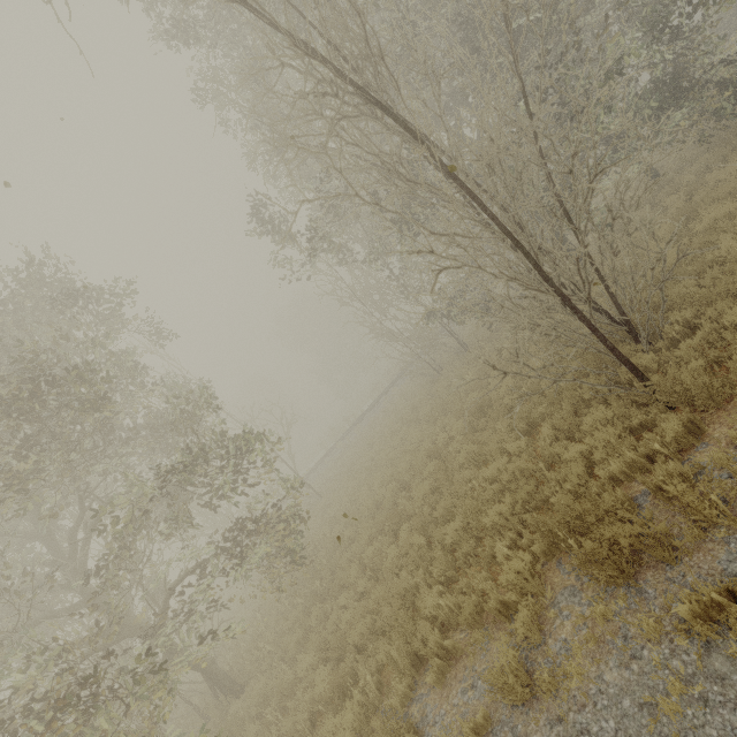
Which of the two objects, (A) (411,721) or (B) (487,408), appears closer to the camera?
(A) (411,721)

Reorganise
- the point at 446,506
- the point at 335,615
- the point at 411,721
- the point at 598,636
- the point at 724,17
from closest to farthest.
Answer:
the point at 598,636 < the point at 411,721 < the point at 446,506 < the point at 335,615 < the point at 724,17

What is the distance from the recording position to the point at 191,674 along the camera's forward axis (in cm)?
1692

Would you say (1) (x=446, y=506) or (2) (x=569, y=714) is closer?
(2) (x=569, y=714)

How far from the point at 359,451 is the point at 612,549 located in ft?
61.1

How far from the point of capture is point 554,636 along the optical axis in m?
4.55

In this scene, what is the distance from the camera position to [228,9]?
1008 centimetres

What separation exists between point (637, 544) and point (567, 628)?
55.8 inches

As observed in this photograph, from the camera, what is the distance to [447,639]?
19.6ft

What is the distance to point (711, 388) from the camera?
16.9 feet

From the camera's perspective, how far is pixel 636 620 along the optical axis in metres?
3.95

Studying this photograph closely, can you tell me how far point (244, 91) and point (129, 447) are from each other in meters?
12.3

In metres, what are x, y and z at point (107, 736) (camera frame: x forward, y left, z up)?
(5.79, 4.09, -5.78)

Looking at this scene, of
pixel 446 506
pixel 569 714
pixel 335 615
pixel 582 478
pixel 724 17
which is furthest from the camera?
pixel 724 17

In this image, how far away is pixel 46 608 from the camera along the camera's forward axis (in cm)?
977

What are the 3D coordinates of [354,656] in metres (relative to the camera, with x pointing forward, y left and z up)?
(7.54, 0.29, -5.90)

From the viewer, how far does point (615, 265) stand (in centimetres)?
626

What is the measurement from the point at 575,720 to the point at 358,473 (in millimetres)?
14851

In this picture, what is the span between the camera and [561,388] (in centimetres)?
856

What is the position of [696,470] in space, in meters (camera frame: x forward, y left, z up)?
(4.61, -4.10, -1.27)

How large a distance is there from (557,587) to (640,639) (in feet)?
4.13

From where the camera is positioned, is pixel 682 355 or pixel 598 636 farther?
pixel 682 355
